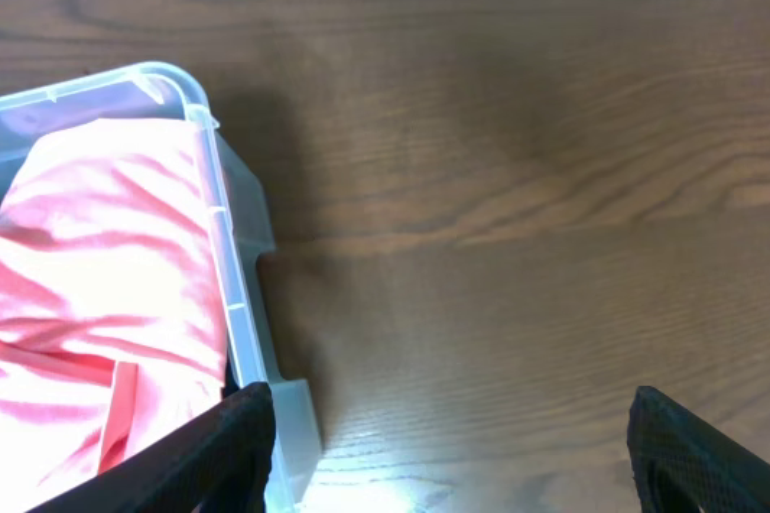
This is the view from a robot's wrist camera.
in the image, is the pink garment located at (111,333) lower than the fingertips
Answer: no
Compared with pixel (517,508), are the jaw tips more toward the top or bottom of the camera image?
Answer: top
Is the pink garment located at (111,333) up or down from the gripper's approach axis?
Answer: down
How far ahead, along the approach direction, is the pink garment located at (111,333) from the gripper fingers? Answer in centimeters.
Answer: around 12.0 cm
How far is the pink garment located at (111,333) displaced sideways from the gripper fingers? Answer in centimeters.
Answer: 17.0 cm to the left
